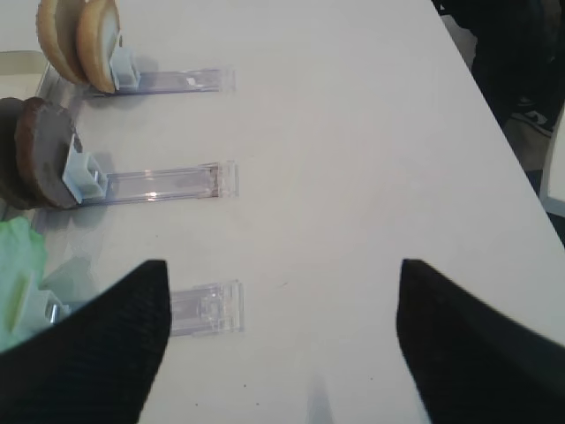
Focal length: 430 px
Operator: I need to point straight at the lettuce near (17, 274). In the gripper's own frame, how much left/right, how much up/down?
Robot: left 0.176 m / down 0.084 m
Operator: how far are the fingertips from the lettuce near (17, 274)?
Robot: 0.243 m
